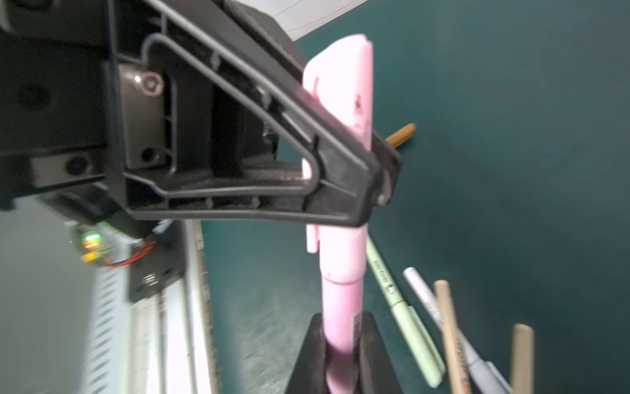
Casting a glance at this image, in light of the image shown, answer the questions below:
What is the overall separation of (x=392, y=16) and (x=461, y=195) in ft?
1.340

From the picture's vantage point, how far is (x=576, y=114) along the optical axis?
0.268 m

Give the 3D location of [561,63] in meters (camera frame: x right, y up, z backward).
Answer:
(0.322, 0.164, -0.308)

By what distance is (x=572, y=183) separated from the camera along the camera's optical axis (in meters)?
0.236

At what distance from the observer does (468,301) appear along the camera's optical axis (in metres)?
0.223

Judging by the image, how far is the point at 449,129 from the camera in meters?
0.317

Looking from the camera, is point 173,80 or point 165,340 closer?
point 173,80

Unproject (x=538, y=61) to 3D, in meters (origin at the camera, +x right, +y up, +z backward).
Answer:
(0.302, 0.171, -0.322)

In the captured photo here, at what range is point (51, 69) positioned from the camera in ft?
0.244

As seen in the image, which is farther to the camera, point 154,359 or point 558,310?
point 154,359

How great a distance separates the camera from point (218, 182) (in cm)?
8.3

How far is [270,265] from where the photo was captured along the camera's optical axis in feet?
1.018

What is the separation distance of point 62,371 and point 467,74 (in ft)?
1.930

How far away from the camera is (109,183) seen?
0.093m

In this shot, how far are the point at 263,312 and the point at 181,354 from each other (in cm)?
8.9

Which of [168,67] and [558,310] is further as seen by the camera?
[558,310]

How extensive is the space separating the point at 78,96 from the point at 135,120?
0.017 meters

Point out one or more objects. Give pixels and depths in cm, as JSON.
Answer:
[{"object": "rounded pink plastic pen cap", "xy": [339, 109], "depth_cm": 5.8}, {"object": "slim pink pen barrel", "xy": [342, 305], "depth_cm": 7.5}]
